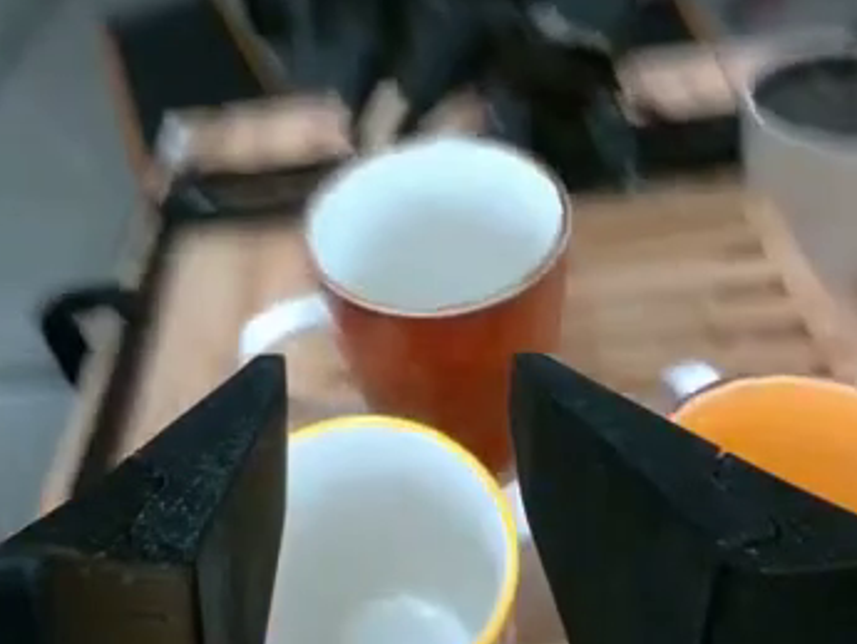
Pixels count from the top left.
**If the orange-lined mug at pixel x=811, y=428 were mistakenly moved to exactly where the orange mug at pixel x=443, y=217 is, would it shift to the left or right?**
Left

**Knock the orange mug at pixel x=443, y=217 into the orange-lined mug at pixel x=811, y=428: which way does the orange-lined mug at pixel x=811, y=428 go on camera, right or left?**
Right

